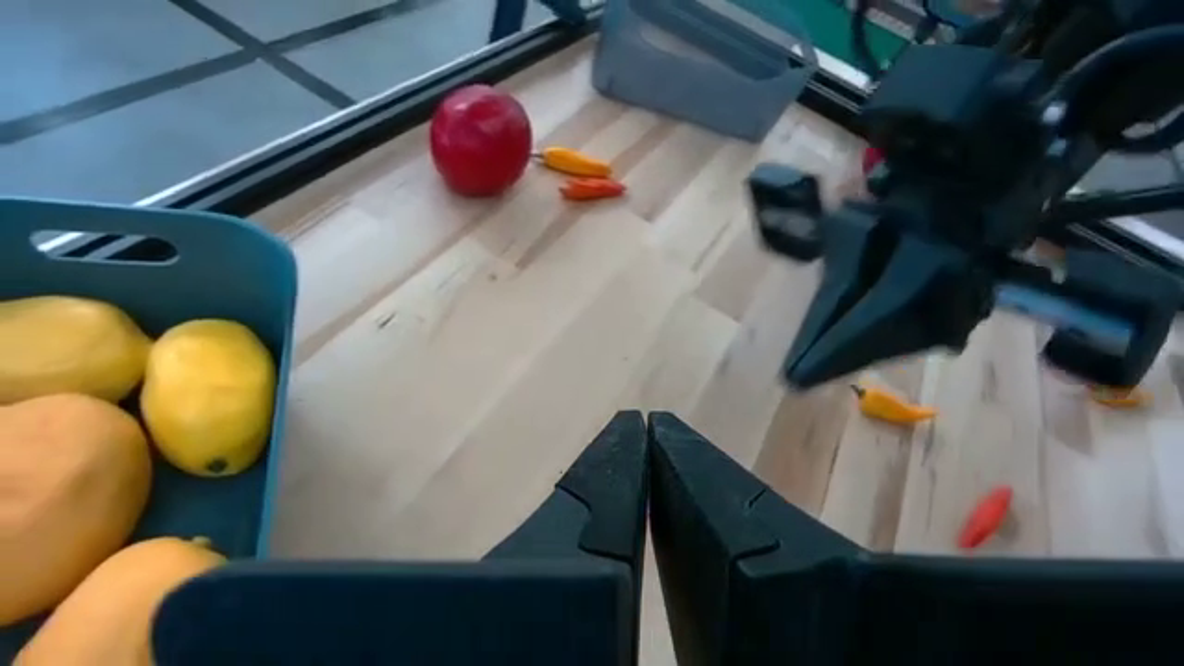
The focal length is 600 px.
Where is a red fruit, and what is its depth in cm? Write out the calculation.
Location: (483, 139)
Opposite edges: (481, 86), (481, 195)
Apparent span = 195 - 86 = 109 px
Real span ≈ 6.9 cm
Distance = focal length * real span / apparent span = 600 * 6.9 / 109 = 38.0 cm
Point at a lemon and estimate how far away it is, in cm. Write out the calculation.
Location: (208, 396)
Opposite edges: (208, 320), (208, 476)
Apparent span = 476 - 320 = 156 px
Real span ≈ 6.2 cm
Distance = focal length * real span / apparent span = 600 * 6.2 / 156 = 23.8 cm
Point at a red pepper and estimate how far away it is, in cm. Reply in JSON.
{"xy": [988, 515], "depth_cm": 34.8}
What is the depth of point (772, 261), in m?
0.46
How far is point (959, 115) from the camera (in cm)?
22.0
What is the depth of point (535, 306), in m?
0.36
